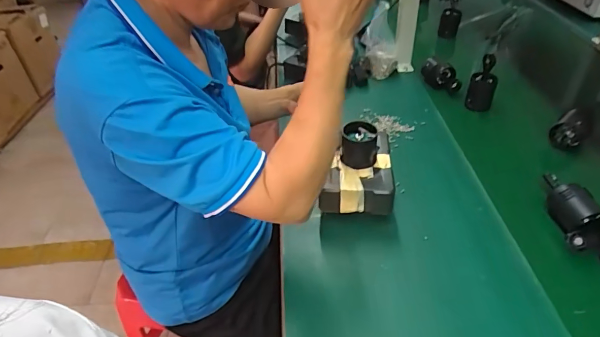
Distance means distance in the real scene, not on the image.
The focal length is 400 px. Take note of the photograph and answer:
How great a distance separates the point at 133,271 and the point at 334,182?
392mm

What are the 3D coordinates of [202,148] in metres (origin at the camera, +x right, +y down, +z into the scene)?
(-0.115, -0.023, 0.475)

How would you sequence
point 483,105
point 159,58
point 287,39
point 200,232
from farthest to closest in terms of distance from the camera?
1. point 287,39
2. point 483,105
3. point 200,232
4. point 159,58

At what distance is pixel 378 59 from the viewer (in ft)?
3.341

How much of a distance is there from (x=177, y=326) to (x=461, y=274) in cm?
51.2

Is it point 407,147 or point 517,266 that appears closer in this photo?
point 517,266

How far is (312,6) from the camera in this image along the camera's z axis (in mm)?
441

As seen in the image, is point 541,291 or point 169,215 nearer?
point 541,291

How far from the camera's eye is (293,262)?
614mm

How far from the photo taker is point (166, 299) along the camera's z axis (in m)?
0.708

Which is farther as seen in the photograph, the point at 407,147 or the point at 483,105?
the point at 483,105

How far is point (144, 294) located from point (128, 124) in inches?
15.42

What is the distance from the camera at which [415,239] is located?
0.612m

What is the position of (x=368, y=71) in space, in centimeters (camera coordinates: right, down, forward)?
(17.7, -25.0, 104.1)

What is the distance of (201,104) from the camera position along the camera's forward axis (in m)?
0.493

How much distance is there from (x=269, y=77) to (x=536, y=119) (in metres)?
0.796

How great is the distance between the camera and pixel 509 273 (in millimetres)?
566

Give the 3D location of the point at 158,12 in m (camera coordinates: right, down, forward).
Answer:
(-0.192, -0.211, 0.552)

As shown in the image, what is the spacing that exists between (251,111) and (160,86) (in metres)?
0.359

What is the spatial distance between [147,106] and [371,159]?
1.089 ft

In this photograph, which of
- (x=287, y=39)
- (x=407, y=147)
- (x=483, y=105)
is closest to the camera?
(x=407, y=147)

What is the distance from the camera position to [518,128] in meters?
0.847

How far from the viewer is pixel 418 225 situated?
0.630 meters
